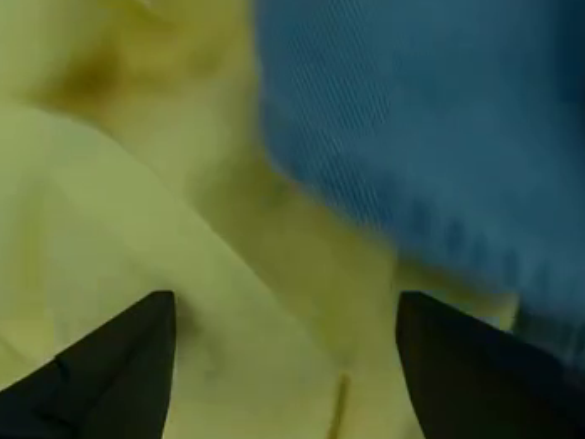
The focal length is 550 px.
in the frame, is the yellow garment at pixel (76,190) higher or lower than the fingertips Higher
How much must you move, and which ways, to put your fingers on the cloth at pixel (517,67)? 2.0 in right / 1.8 in up / 1.0 in forward
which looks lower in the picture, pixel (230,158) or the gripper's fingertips The gripper's fingertips
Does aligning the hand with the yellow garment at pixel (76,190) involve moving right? No
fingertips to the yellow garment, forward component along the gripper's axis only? Around 1.4 in
